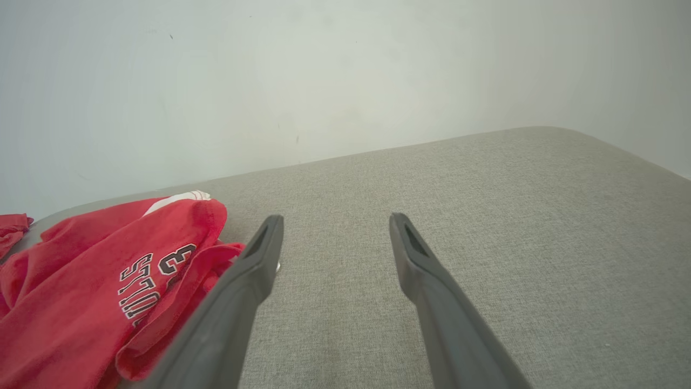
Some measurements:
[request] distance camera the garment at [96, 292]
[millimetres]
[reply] 188
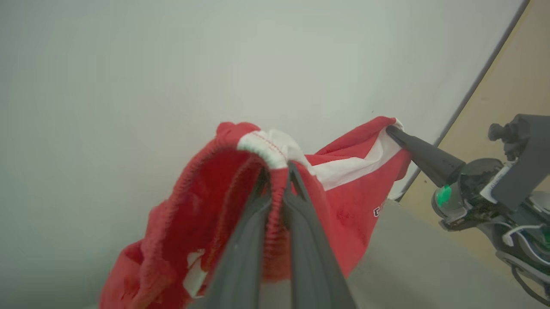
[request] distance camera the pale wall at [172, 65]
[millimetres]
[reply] 211
